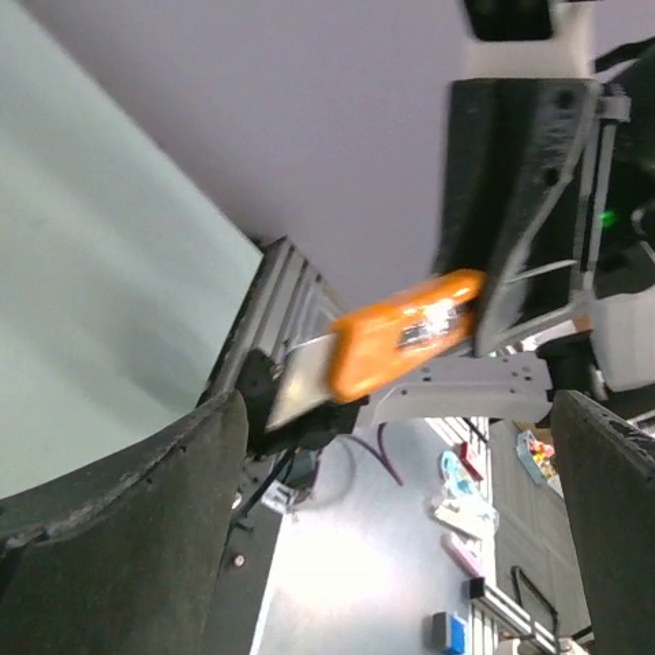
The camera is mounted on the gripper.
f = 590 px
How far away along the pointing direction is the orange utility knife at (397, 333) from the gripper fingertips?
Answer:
0.031 meters.
